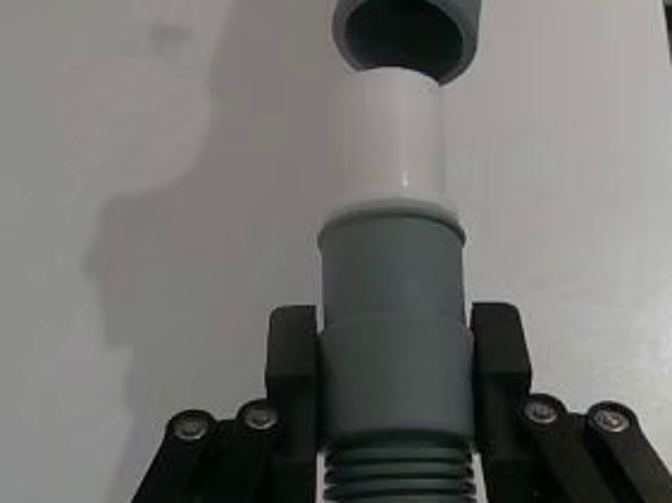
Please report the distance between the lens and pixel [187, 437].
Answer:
~0.150 metres
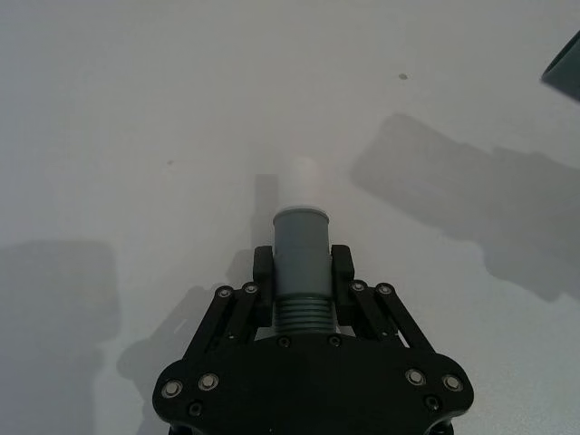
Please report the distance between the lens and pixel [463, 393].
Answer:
~0.094 metres
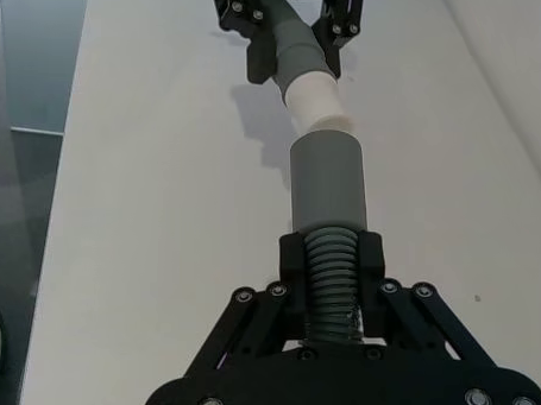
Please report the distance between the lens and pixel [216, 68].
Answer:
~0.428 metres
